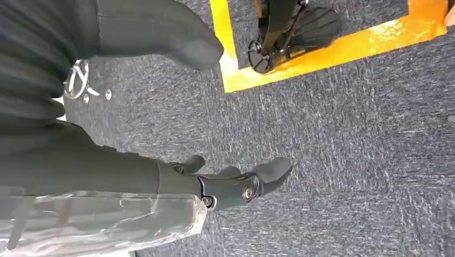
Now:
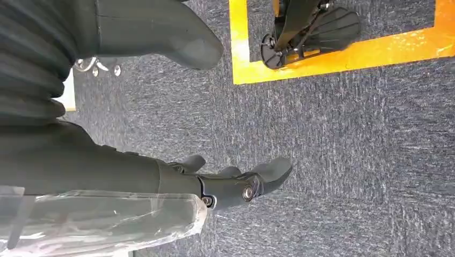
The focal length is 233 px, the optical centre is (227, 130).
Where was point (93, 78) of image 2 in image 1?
[84, 105]
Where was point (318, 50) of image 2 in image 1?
[304, 49]
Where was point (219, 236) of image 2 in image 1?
[228, 250]
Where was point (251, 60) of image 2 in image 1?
[240, 68]
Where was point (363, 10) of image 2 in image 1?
[341, 7]
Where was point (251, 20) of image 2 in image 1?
[236, 29]
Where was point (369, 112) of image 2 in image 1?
[361, 102]
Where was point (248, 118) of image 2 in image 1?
[243, 124]
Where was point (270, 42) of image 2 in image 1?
[256, 46]
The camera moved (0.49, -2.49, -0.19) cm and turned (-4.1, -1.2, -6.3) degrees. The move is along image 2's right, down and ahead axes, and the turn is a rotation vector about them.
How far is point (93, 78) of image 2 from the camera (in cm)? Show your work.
Match in image 1: (84, 105)
Lens distortion: small
With the camera's turn undone = (84, 105) rotated by (4.1, 1.2, 6.3) degrees = (93, 73)
Disparity in y = 73 - 78 = -5 px, too small to triangulate
Estimated depth ≈ 120.2 cm
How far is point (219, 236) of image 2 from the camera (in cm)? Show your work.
Match in image 1: (228, 250)
Lens distortion: small
With the camera's turn undone = (228, 250) rotated by (4.1, 1.2, 6.3) degrees = (221, 229)
Disparity in y = 229 - 236 = -7 px, too small to triangulate
Estimated depth ≈ 80.7 cm
